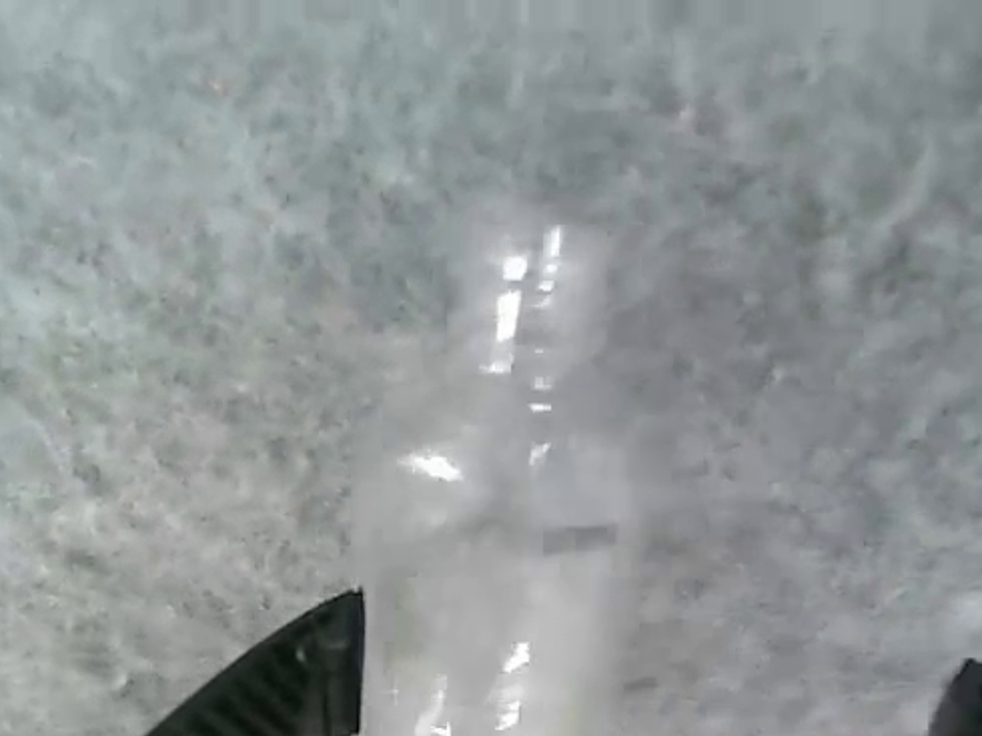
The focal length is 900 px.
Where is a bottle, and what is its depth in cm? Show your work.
Location: (494, 500)
Endpoints: (362, 586), (627, 591)
Apparent size = sqrt((627 - 362)^2 + (591 - 586)^2) = 265 px
Actual size ≈ 4.6 cm
Depth = focal length * actual size / apparent size = 900 * 4.6 / 265 = 15.6 cm
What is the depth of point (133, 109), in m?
0.13
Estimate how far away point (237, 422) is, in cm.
14.7
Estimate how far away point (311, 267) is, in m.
0.13
